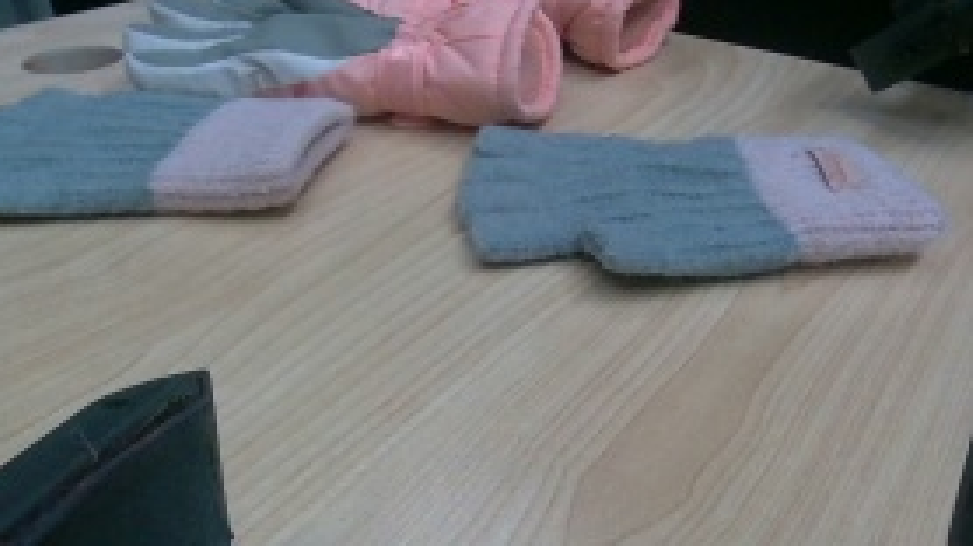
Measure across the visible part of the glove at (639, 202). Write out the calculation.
Physical size ≈ 16.0 cm
Edge pixels: (460, 197), (939, 213)
Size in pixels = √((939 − 460)² + (213 − 197)²) = 479 px
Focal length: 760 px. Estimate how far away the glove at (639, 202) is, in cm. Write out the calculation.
Depth = focal length × physical size / size in pixels = 760 × 16.0 / 479 = 25.4 cm
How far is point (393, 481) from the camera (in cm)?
17.3
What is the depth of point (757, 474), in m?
0.177
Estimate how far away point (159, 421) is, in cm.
8.0
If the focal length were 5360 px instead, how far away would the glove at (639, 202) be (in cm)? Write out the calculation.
Depth = focal length × physical size / size in pixels = 5360 × 16.0 / 479 = 179.0 cm
